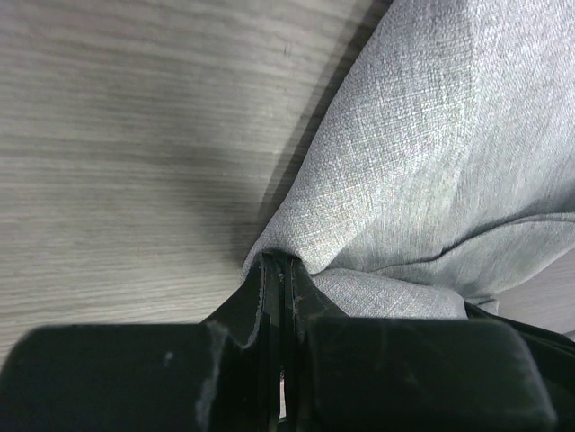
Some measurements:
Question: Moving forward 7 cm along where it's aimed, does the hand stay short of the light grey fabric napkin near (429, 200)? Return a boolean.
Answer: False

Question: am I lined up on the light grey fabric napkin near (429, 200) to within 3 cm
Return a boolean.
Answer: False

